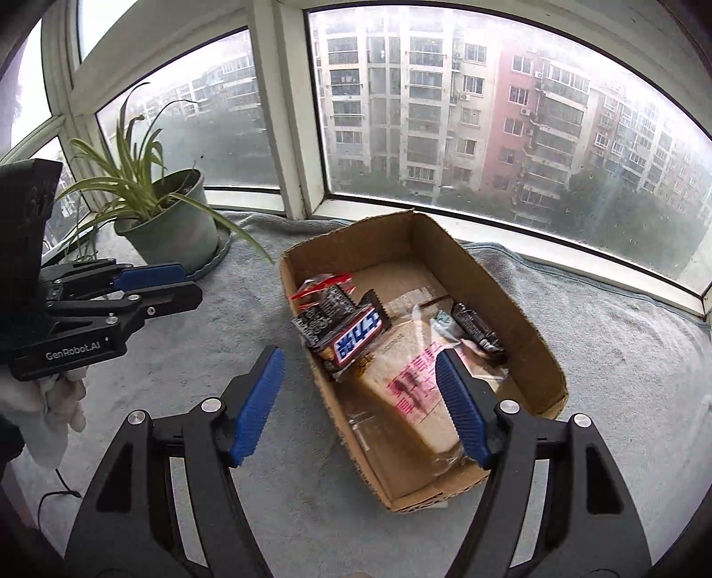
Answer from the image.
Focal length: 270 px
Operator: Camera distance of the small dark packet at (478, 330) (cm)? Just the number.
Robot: 22.3
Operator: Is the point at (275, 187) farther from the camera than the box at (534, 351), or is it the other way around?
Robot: point at (275, 187)
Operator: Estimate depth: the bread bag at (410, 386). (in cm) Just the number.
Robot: 19.2
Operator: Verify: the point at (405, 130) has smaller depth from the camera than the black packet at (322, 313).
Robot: nope
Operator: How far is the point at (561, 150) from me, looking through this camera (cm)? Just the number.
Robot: 23.6
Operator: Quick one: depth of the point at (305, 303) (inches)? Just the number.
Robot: 9.1
